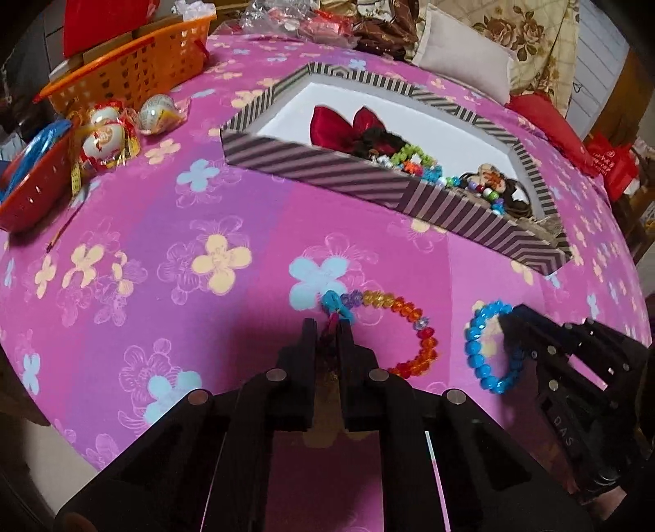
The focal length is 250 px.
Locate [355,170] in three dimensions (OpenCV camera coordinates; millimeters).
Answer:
(21, -66, 163)

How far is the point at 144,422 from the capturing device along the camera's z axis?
92 millimetres

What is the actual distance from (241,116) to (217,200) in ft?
0.26

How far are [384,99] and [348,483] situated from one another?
0.40m

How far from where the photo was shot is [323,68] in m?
0.27

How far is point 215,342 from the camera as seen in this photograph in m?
0.12

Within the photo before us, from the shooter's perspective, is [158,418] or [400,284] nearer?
[158,418]

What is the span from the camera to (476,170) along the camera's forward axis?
0.24 metres

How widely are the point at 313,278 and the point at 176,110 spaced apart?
247mm

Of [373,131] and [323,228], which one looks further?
[373,131]

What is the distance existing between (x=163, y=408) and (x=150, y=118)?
0.26 meters

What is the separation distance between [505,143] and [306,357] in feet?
1.31

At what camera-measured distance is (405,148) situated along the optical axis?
19.5 centimetres

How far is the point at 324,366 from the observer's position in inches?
4.88

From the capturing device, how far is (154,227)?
153 millimetres

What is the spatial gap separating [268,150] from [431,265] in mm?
143

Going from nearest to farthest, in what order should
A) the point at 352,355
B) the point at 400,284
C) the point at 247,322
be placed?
1. the point at 352,355
2. the point at 247,322
3. the point at 400,284

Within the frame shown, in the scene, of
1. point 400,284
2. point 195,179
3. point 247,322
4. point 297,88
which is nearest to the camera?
point 247,322

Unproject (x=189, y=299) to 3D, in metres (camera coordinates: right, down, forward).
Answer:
(-0.079, 0.018, 0.132)

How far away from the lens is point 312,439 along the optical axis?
105mm

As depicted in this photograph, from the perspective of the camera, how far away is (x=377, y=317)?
142mm

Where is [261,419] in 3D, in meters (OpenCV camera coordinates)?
(-0.018, 0.043, 0.060)
